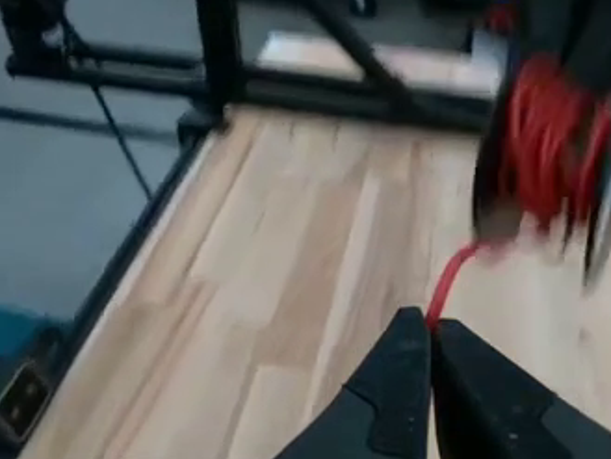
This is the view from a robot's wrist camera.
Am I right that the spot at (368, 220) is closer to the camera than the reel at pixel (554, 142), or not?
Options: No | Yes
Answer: No
